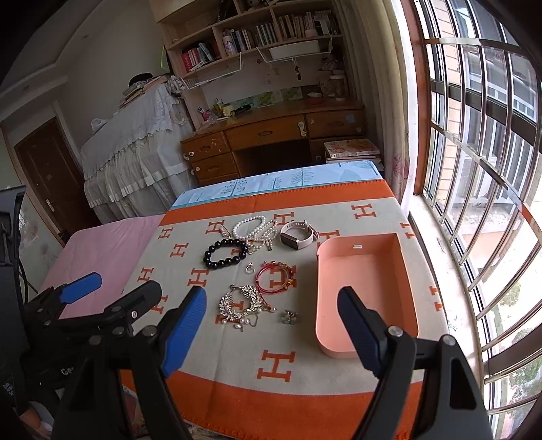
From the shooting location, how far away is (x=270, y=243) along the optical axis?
16.19 inches

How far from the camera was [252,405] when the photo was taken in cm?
20.3

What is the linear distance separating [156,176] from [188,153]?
0.31 metres

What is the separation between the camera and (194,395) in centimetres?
22.1

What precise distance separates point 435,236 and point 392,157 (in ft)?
1.29

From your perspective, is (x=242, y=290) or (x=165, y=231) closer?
(x=242, y=290)

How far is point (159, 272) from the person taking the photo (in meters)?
0.43

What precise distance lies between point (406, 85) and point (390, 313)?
0.68 m

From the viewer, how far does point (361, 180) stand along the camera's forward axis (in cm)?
49.5

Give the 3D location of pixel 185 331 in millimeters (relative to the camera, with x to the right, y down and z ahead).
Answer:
(-41, 47, 85)

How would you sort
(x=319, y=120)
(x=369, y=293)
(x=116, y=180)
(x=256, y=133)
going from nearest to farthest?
(x=369, y=293)
(x=319, y=120)
(x=256, y=133)
(x=116, y=180)

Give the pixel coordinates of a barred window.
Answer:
(474, 169)

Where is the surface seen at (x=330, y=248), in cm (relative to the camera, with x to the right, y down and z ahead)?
(9.5, 2.5, 32.6)

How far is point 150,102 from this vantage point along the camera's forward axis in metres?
1.13

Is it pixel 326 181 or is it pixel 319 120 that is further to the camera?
pixel 319 120

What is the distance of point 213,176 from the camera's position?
1.41 metres

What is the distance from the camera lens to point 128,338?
2.80 inches

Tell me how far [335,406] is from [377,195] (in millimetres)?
429
